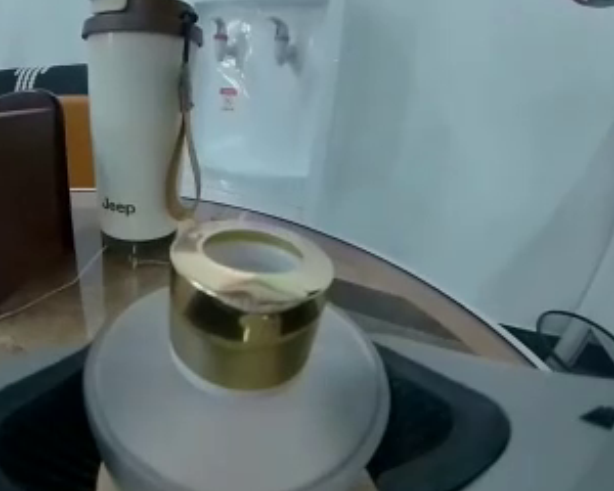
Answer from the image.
Question: What distance separates pixel (x=80, y=174) from the camera?
Answer: 26.4 inches

Question: If I'm looking through this camera, how far away is pixel (x=97, y=113)?
Answer: 6.4 inches

Question: Distance of pixel (x=27, y=80) from the lens?
Answer: 33.6 inches

Question: What's the depth to pixel (x=375, y=244)?
Answer: 33.8 inches

Question: camera to pixel (x=367, y=134) distance pls
Answer: 29.3 inches

